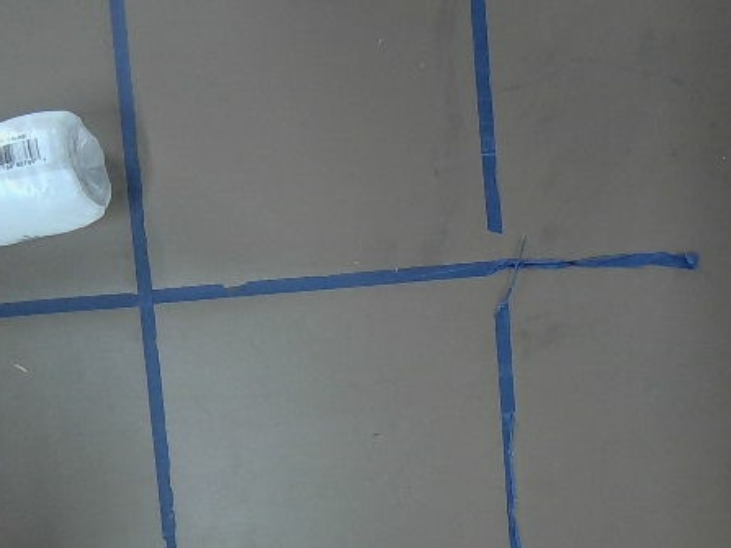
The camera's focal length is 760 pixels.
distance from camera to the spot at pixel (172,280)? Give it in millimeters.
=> The spot at pixel (172,280) sits about 531 millimeters away.
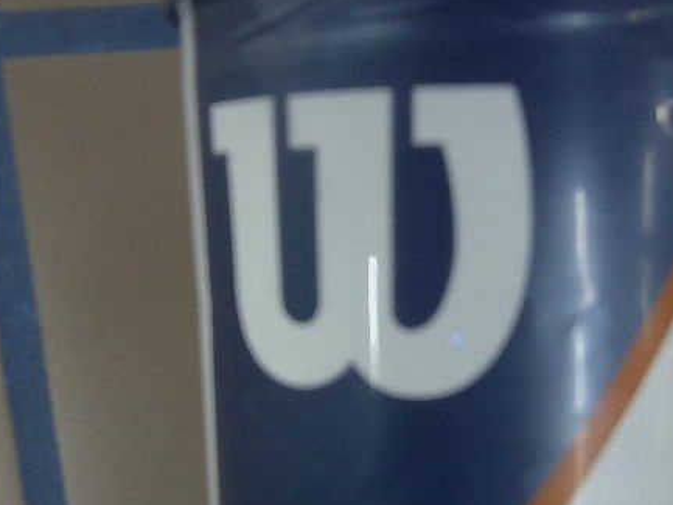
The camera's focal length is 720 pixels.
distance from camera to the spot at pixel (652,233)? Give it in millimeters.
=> The spot at pixel (652,233) sits about 81 millimeters away.
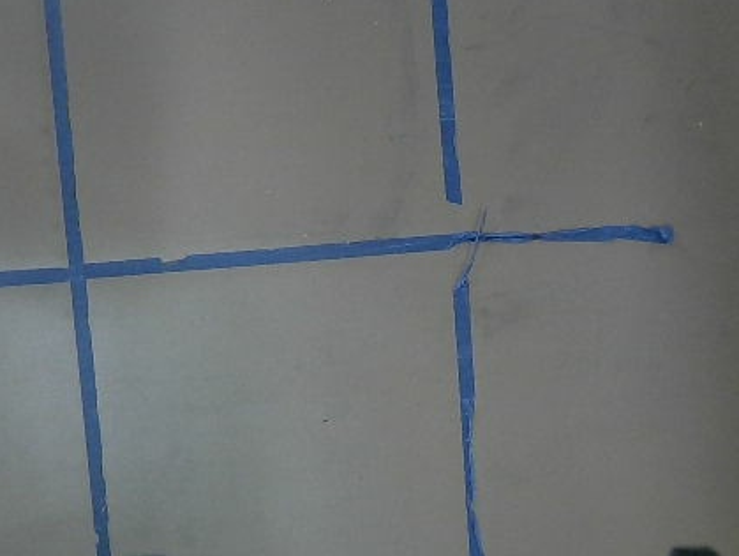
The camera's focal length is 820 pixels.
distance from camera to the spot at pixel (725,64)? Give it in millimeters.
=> The spot at pixel (725,64) sits about 515 millimeters away.
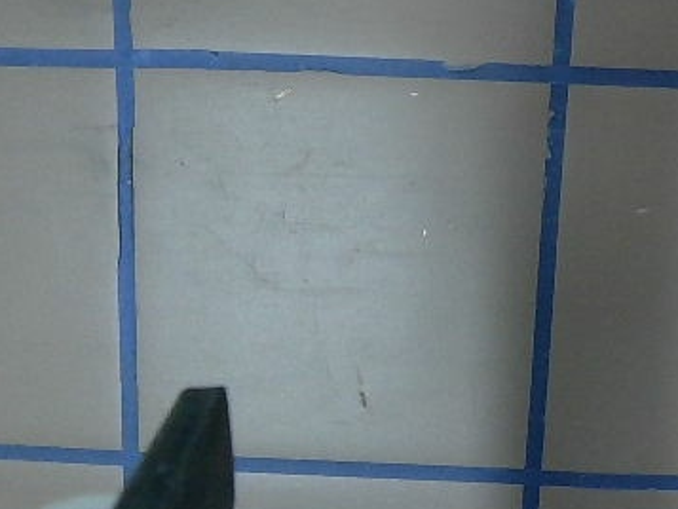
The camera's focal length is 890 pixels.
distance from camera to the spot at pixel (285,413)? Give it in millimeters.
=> The spot at pixel (285,413) sits about 538 millimeters away.
